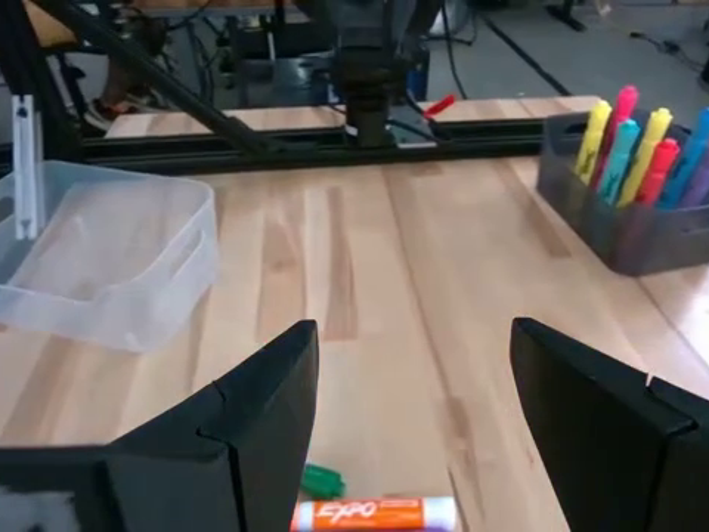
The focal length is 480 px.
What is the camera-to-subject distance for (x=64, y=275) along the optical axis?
1.518ft

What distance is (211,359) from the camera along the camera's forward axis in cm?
38.5

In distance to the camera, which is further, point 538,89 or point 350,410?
point 538,89

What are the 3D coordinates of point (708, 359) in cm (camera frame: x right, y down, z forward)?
(28.6, 7.6, 37.1)

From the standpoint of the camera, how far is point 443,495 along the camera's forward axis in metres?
0.300

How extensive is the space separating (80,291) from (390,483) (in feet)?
1.066

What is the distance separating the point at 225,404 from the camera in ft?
0.225

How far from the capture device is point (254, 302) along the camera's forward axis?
16.98 inches

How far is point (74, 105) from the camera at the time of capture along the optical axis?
2.160m

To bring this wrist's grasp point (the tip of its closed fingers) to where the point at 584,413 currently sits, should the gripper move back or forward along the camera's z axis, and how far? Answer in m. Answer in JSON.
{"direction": "back", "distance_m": 0.033}

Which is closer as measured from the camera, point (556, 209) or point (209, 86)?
point (556, 209)

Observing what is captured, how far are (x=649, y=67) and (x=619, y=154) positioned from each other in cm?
356.4

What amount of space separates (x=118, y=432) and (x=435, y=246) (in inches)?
12.43

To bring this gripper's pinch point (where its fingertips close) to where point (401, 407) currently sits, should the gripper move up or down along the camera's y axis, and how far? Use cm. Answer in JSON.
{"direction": "down", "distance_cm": 8.4}

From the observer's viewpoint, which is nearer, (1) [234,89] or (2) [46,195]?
(2) [46,195]

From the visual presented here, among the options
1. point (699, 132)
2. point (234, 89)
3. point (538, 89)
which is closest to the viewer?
point (699, 132)

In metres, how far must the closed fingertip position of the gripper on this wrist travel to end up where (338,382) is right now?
0.268

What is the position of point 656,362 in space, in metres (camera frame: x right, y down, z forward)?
(0.241, 0.077, 0.370)

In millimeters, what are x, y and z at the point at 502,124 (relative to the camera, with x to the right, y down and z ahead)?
(205, -195, 651)

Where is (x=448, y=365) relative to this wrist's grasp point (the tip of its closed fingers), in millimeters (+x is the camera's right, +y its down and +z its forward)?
(57, 60, 266)

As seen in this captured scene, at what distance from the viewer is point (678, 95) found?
9.291 feet

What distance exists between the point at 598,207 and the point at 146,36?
1.549 metres

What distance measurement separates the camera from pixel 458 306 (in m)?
0.423

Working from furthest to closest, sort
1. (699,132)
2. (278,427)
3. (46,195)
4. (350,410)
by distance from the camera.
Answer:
(46,195) → (699,132) → (350,410) → (278,427)

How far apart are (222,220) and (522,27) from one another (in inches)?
166.36

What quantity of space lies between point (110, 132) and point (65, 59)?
180.2cm

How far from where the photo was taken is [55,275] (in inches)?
18.21
